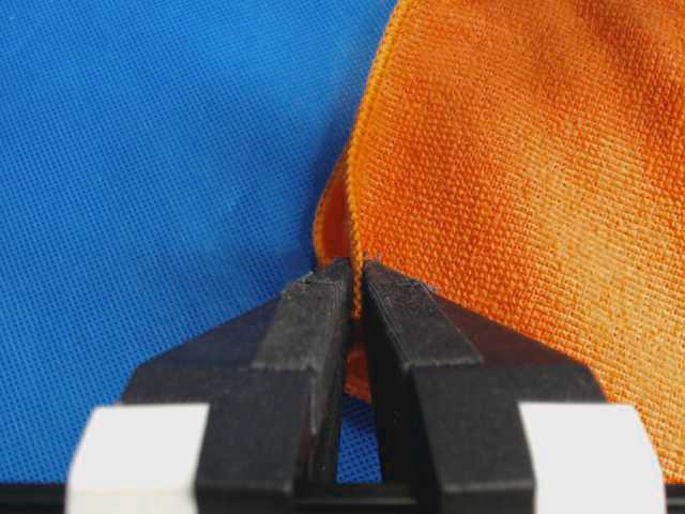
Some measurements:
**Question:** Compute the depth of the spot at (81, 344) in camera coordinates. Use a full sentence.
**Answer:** The camera's distance to the spot at (81, 344) comes out to 175 mm.

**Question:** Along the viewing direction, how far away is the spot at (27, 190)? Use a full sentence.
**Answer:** Seen from the camera, the spot at (27, 190) lies at a depth of 188 mm.

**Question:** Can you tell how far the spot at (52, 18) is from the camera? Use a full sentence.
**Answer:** Along the camera's viewing axis, the spot at (52, 18) is 204 mm out.

